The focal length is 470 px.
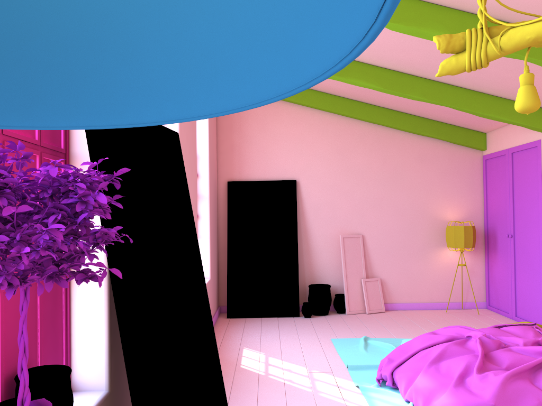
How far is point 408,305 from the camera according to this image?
7.84 m

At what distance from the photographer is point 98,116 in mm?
477

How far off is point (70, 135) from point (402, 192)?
634 cm

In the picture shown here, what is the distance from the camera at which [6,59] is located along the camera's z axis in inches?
18.4

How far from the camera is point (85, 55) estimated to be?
47 centimetres

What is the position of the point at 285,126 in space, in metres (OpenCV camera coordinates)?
(0.24, -1.38, 7.90)

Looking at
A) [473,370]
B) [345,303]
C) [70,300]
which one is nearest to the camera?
[70,300]

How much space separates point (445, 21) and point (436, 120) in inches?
147

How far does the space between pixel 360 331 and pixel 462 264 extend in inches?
91.0

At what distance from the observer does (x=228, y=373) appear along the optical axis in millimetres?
4798

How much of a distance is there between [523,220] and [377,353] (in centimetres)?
313

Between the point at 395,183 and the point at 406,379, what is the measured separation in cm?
434

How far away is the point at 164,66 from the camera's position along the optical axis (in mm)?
452

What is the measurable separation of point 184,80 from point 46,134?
6.78 feet

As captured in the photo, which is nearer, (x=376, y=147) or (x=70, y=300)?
(x=70, y=300)

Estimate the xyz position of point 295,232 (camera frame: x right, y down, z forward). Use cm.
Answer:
(39, 40, 766)

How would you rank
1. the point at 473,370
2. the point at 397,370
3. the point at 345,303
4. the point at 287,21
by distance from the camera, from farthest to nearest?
the point at 345,303
the point at 397,370
the point at 473,370
the point at 287,21

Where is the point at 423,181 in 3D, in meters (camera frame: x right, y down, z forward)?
(2.56, -0.46, 7.90)

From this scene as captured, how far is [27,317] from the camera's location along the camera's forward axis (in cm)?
205

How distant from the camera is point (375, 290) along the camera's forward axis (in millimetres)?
7721

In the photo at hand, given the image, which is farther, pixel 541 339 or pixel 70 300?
pixel 541 339

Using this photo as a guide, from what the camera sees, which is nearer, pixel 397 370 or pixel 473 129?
pixel 397 370

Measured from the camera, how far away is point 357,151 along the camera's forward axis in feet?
25.9
